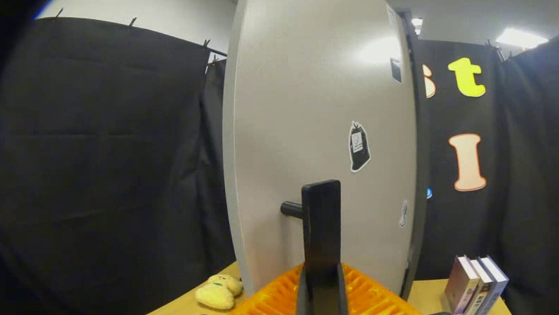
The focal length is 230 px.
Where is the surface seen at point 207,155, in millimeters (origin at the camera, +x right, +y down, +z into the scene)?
(-386, -16, 1201)

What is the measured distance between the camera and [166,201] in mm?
1048

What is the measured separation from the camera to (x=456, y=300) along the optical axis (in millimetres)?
376

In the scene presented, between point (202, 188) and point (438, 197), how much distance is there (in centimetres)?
116.7

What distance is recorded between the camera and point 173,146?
3.706ft

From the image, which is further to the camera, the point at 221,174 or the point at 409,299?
the point at 221,174

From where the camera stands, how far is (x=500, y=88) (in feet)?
2.401

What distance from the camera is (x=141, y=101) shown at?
37.95 inches

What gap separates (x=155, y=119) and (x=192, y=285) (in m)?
1.007

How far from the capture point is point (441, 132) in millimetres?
883

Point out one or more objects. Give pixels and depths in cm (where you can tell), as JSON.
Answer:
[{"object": "small yellow plush toy", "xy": [219, 291], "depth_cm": 60.8}, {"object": "white cabinet door", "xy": [322, 115]}, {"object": "orange ribbed tray", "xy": [364, 299]}, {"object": "flat black handle", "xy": [320, 243]}]

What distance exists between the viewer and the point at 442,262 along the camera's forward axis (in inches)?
31.13

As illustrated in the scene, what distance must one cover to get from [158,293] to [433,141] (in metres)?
1.626

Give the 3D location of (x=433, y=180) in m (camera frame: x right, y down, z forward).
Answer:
(0.688, 0.118, 0.876)

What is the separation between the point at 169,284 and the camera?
93.4 cm

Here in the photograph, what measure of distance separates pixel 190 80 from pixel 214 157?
56.1 centimetres

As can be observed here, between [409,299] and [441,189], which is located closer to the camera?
[409,299]

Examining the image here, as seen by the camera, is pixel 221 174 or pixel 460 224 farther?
pixel 221 174
